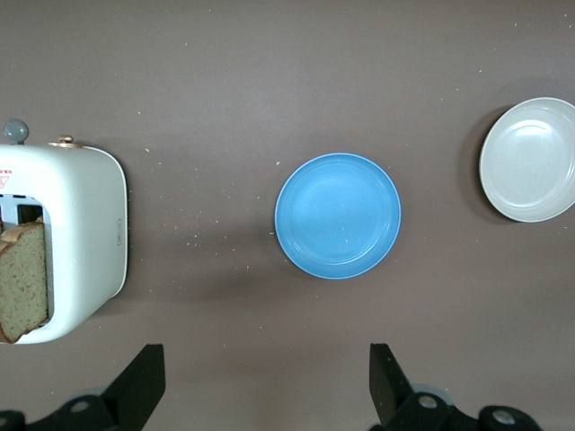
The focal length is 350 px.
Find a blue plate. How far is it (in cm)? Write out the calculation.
Pixel: (339, 215)
Edges: (274, 216), (401, 216)
Size in pixels = 401 - 274 = 127 px
True size: about 20.1 cm
Distance from the camera = focal length * true size / size in pixels = 350 * 20.1 / 127 = 55.4 cm
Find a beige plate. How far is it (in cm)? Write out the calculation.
Pixel: (530, 160)
Edges: (526, 101), (526, 222)
Size in pixels = 222 - 101 = 121 px
True size: about 19.4 cm
Distance from the camera = focal length * true size / size in pixels = 350 * 19.4 / 121 = 56.1 cm
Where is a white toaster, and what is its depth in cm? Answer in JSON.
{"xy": [80, 241], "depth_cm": 38.9}
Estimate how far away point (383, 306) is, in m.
0.596
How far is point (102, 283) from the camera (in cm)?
45.4
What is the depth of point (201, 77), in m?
0.509
